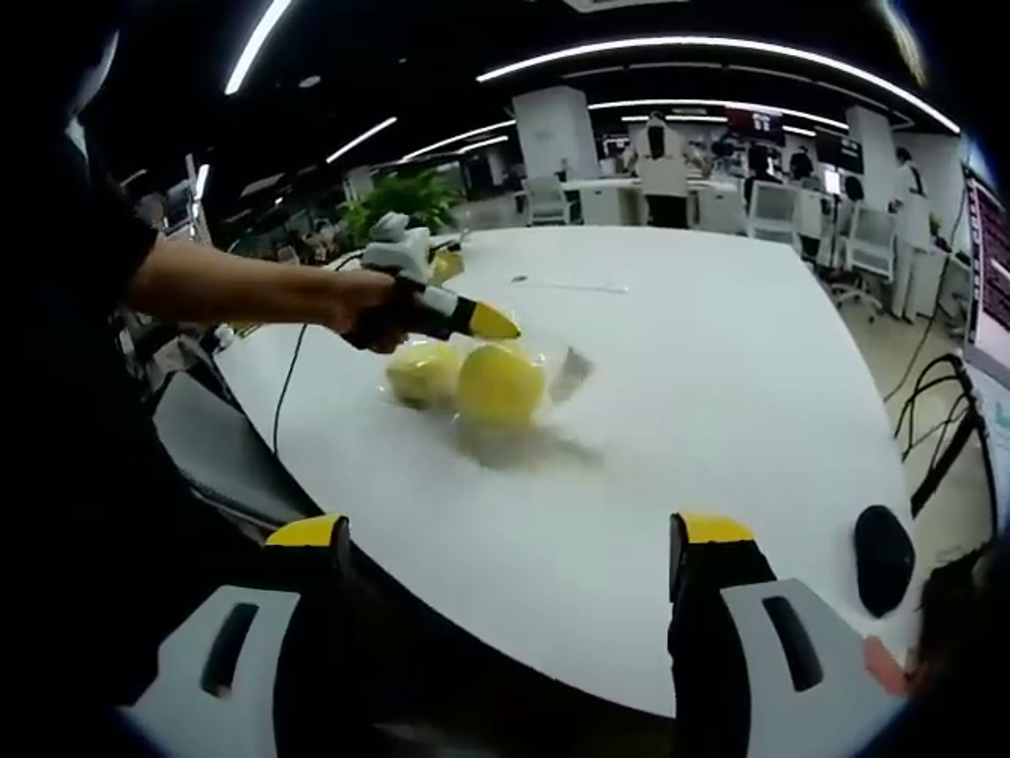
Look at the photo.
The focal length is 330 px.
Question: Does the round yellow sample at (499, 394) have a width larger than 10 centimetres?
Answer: No

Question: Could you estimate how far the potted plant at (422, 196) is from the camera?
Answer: ~84.9 centimetres

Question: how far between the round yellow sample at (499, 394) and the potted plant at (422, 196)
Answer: ~79.2 centimetres

